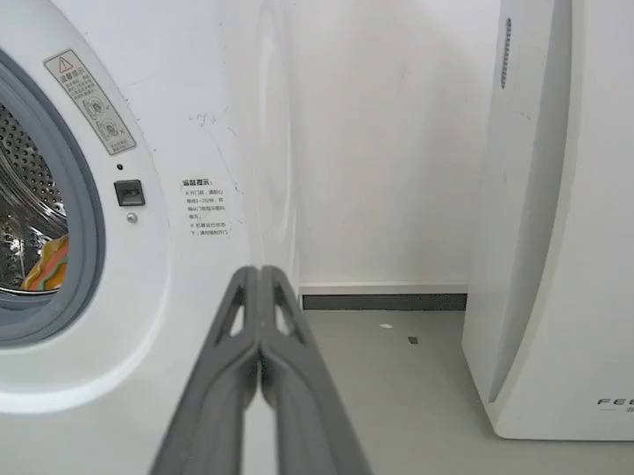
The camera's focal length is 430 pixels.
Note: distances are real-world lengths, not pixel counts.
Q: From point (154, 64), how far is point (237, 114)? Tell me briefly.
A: Straight line: 6.3 cm.
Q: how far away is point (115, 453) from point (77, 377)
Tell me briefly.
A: ~10.7 cm
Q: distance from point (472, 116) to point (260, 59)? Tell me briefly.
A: About 50.1 cm.
